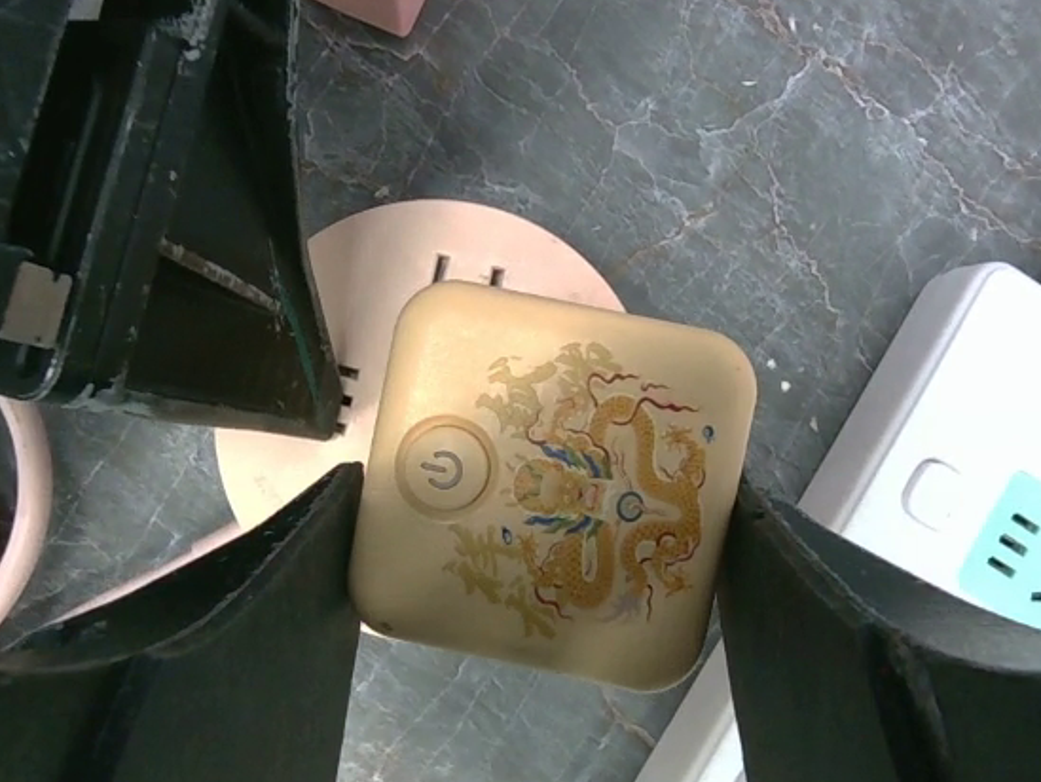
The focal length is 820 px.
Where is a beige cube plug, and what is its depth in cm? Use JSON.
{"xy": [567, 412], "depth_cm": 12.0}
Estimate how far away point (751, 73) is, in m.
0.229
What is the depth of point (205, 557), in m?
0.099
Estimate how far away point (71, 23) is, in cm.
10.3
